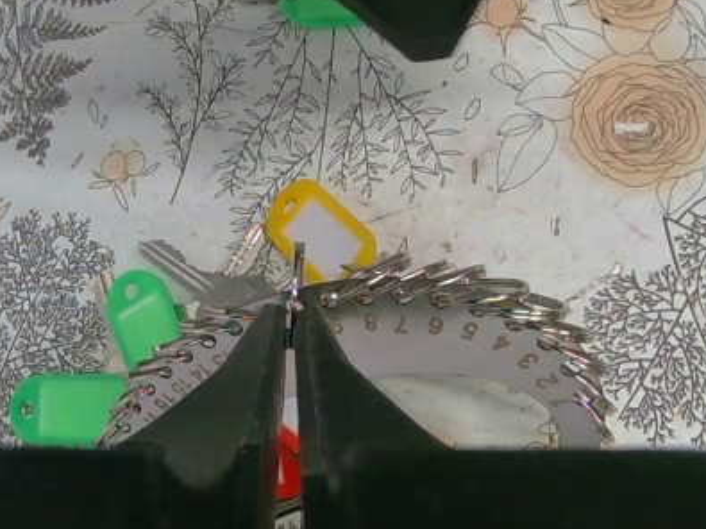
Tell me how far into the scene the loose green-tagged key seen at <308, 4> sits, measured from the camera. Report lengths in cm. Roughly is fine. Use a full sentence. Answer: The photo places the loose green-tagged key seen at <308, 4> at a depth of 22 cm.
How much distance separates the camera from the yellow tag seen at <320, 227> (cm)? Roughly is fine. Use a full sentence. Answer: The yellow tag seen at <320, 227> lies at roughly 20 cm from the camera.
Kindly provide the distance between the loose green-tagged key seen at <308, 4> and the yellow tag seen at <320, 227>. Report lengths in cm. Roughly is fine. Use a full sentence. Answer: The straight-line distance between the loose green-tagged key seen at <308, 4> and the yellow tag seen at <320, 227> is 7 cm.
How far is pixel <88, 133> from me, looking through this camera (cm)? Roughly is fine. Use a full sentence. Answer: Pixel <88, 133> lies at roughly 23 cm from the camera.
What distance is pixel <201, 301> from the camera at (cm)? Roughly is fine. Use a full sentence. Answer: From the viewpoint of this photo, pixel <201, 301> is 22 cm away.
What's the camera's distance to pixel <204, 227> (cm)? Roughly is fine. Use a full sentence. Answer: From where the picture was taken, pixel <204, 227> is about 22 cm away.
